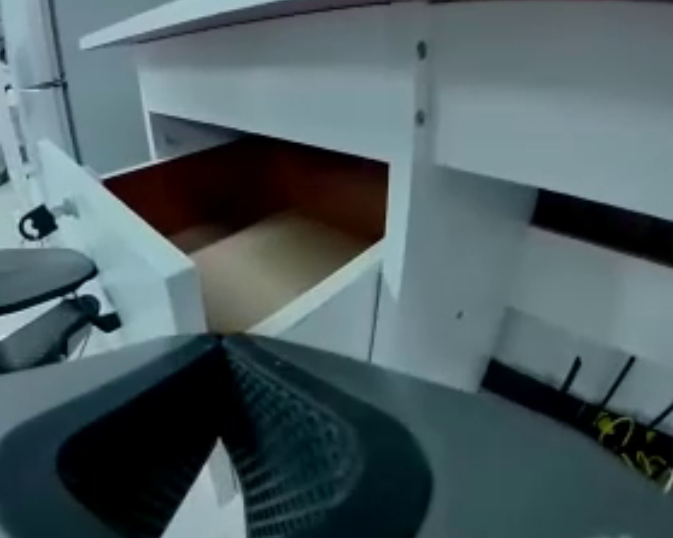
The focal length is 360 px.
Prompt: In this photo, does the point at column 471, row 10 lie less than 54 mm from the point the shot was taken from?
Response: no

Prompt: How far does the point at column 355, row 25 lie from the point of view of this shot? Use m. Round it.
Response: 0.15 m from the camera.

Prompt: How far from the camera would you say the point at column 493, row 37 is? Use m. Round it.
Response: It's about 0.13 m away.

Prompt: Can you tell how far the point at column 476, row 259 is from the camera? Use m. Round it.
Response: Approximately 0.33 m.

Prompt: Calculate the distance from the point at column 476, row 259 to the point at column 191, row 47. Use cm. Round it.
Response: It comes to 30 cm.

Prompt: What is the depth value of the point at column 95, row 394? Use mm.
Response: The depth is 70 mm.

